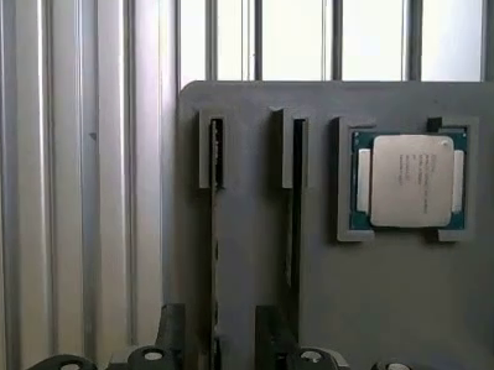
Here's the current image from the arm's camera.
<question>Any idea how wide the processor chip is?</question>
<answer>38 millimeters</answer>
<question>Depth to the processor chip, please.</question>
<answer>220 millimeters</answer>
